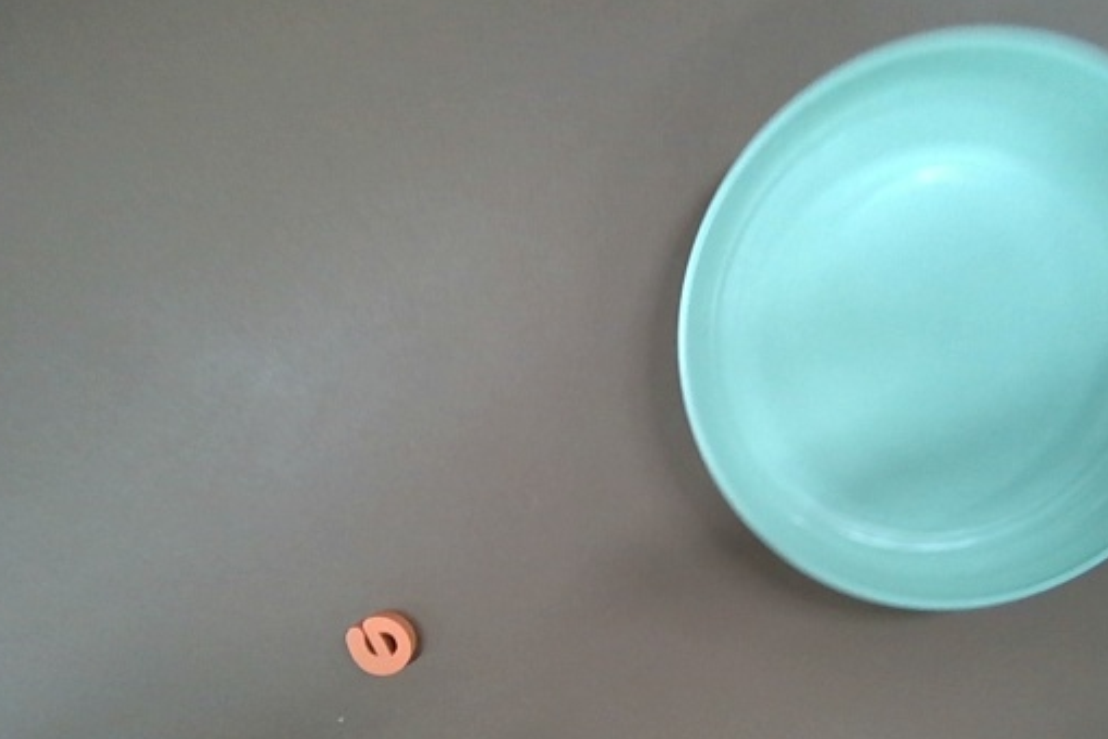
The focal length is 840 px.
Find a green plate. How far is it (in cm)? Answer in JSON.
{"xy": [965, 320], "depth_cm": 31.3}
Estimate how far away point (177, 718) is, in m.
0.358
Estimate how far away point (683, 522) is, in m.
0.335
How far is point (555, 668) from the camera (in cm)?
34.9
